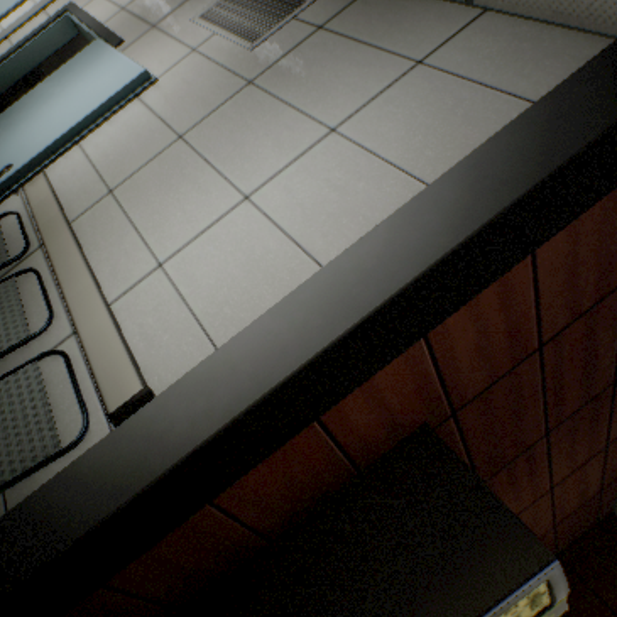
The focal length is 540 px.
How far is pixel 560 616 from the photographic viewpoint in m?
2.60

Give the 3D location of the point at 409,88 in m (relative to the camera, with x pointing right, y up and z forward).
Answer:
(0.42, 0.94, 2.42)

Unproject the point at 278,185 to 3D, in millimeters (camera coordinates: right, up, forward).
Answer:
(-148, 536, 2367)

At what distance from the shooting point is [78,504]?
5.65 feet

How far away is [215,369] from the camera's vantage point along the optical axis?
6.09 ft

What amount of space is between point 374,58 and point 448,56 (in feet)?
1.22

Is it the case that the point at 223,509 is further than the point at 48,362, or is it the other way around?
the point at 48,362

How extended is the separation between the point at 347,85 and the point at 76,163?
1735 millimetres

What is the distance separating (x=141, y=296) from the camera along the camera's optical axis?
227 centimetres

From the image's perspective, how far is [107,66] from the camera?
11.3ft

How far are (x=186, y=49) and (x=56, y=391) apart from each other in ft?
8.27

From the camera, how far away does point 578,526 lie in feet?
17.7

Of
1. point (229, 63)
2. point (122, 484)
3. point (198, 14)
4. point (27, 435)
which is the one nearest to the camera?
point (122, 484)

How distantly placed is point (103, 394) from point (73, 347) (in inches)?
16.4

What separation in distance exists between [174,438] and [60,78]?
3.28 meters

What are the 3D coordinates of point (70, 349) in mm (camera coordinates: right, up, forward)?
(-1045, -178, 2237)

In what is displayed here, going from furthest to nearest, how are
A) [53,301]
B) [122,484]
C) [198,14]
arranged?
[198,14] → [53,301] → [122,484]

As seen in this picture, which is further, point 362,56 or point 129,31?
point 129,31

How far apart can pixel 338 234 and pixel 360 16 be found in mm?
1538

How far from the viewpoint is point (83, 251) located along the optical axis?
263 cm

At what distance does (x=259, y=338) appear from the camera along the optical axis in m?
1.87

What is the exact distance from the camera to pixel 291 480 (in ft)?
7.13

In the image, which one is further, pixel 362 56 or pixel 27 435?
pixel 362 56
